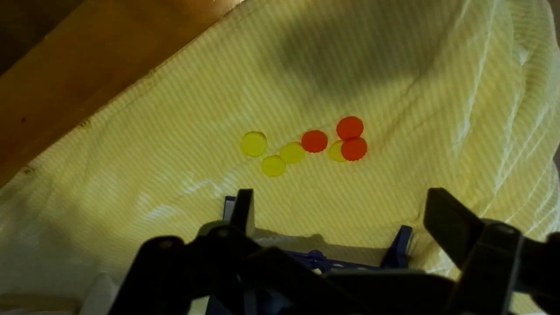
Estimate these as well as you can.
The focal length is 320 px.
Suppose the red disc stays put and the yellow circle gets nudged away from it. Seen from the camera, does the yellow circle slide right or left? Left.
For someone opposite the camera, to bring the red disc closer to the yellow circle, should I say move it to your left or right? Right.
